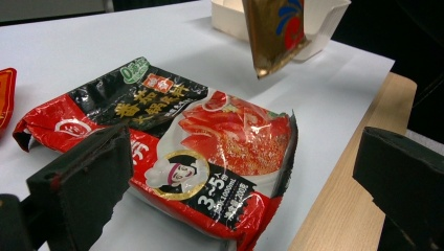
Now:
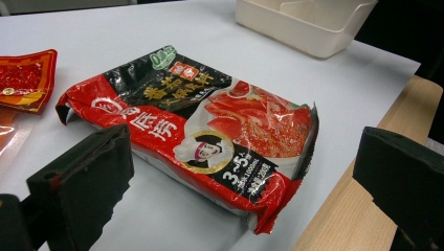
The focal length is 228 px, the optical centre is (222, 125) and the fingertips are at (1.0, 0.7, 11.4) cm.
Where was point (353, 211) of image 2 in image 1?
[337, 219]
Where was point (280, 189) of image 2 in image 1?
[259, 211]
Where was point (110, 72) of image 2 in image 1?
[76, 91]
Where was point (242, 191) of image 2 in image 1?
[219, 217]
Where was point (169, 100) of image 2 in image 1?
[141, 117]
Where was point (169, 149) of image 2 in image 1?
[140, 173]
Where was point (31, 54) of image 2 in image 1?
out of view
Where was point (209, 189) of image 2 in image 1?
[184, 217]
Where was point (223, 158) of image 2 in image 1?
[198, 180]
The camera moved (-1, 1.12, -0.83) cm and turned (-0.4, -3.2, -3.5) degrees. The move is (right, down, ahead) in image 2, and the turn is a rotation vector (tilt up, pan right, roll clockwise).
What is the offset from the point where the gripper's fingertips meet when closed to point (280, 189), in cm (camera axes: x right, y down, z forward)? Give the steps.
In image 1: (259, 211)
Lens distortion: small
Corrected for the turn = (259, 211) rotated by (0.4, 3.2, 3.5) degrees = (267, 213)
Shift in y = 213 - 189 = 24 px
Pixels from centre = 213 - 125 = 88 px
Depth = (focal length · move down - pixels from centre · move ahead) / shift = (228 · 1.12 - 88 · (-0.83)) / 24 = (255.36 - (-73.04)) / 24 = 328.4 / 24 = 13.7 cm
Right of the camera = (x - centre x) · depth / focal length = (280 - 222) · 13.7 / 228 = 3.5 cm
Down from the camera = (y - centre y) · depth / focal length = (189 - 125) · 13.7 / 228 = 3.8 cm
Offset = (right, down, depth) - fingertips = (3.5, 3.8, 13.7) - (1.0, 0.7, 11.4) = (2.5, 3.1, 2.3) cm
Between the fingers? no
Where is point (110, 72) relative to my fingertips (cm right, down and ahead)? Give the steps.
In image 1: (76, 91)
Lens distortion: small
Corrected for the turn = (76, 91) rotated by (0.4, 3.2, 3.5) degrees = (95, 82)
Shift in x = 95 - 110 = -15 px
Pixels from centre = 95 - 222 = -127 px
Depth = (focal length · move right - pixels from centre · move ahead) / shift = (228 · (-1) - (-127) · (-0.83)) / (-15) = (-228 - 105.41) / (-15) = -333.41 / (-15) = 22.2 cm
Right of the camera = (x - centre x) · depth / focal length = (110 - 222) · 22.2 / 228 = -10.9 cm
Down from the camera = (y - centre y) · depth / focal length = (72 - 125) · 22.2 / 228 = -5.2 cm
Offset = (right, down, depth) - fingertips = (-10.9, -5.2, 22.2) - (1.0, 0.7, 11.4) = (-11.9, -5.9, 10.8) cm
Between the fingers? no
